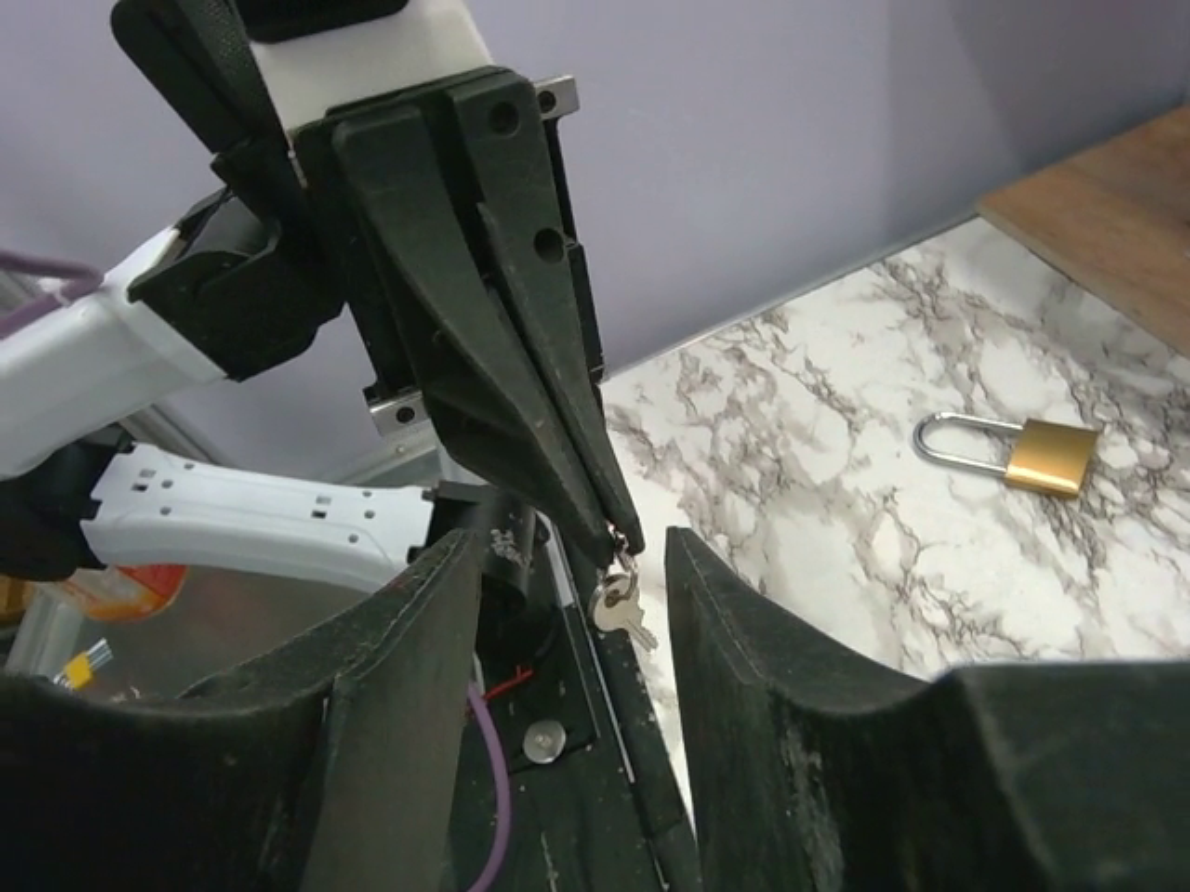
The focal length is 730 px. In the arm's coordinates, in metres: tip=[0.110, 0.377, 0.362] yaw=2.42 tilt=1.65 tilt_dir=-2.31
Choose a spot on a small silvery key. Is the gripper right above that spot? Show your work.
Small silvery key: at (616, 603)
Where the gripper would land: below the picture
Offset right in the picture ≈ -0.002 m
Offset up in the picture ≈ 0.011 m
Picture right, in the arm's axes = (cos(yaw), sin(yaw)) = (cos(2.42), sin(2.42)) = (-0.751, 0.661)
Picture up, in the arm's axes = (-sin(yaw), cos(yaw)) = (-0.661, -0.751)
Move = offset right * picture right + offset up * picture up = -0.002 * (-0.751, 0.661) + 0.011 * (-0.661, -0.751) = (-0.006, -0.010) m
Goal = tip + move = (0.110, 0.377) + (-0.006, -0.010) = (0.104, 0.367) m
Distance to move = sqrt((-0.006)^2 + (-0.010)^2) = 0.012 m
Lined up (within 0.02 m)? 0.012 < 0.02, so yes
